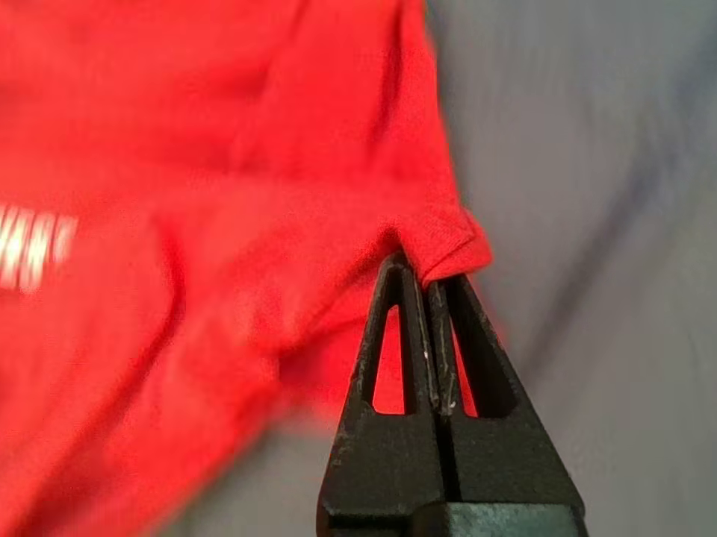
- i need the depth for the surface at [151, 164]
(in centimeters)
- I'd estimate 23.1 cm.
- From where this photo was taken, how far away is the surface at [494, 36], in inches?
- About 9.0 in.
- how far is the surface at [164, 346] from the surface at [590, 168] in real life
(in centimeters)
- 20.5 cm or so.
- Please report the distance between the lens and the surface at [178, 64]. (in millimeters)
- 224 mm, roughly.
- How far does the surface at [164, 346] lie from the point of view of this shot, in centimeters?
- It's roughly 20.9 cm from the lens.
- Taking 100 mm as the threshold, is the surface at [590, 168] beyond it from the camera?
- yes
